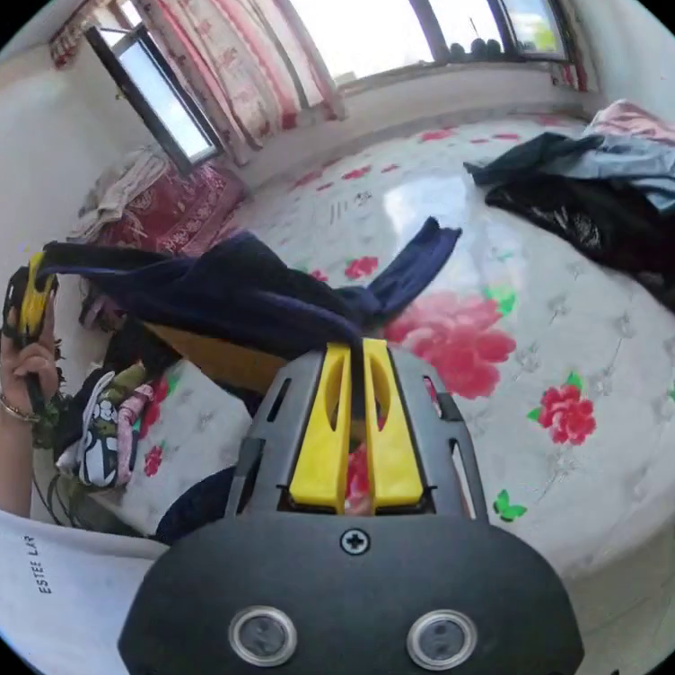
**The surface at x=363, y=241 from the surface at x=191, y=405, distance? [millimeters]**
602 mm

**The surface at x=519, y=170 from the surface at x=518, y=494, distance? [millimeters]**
754 mm

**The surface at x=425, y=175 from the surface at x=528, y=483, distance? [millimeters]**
946 mm

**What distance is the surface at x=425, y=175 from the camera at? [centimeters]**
77.7 cm

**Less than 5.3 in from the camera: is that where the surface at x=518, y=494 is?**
No

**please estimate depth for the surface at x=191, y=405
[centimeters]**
53.8 cm

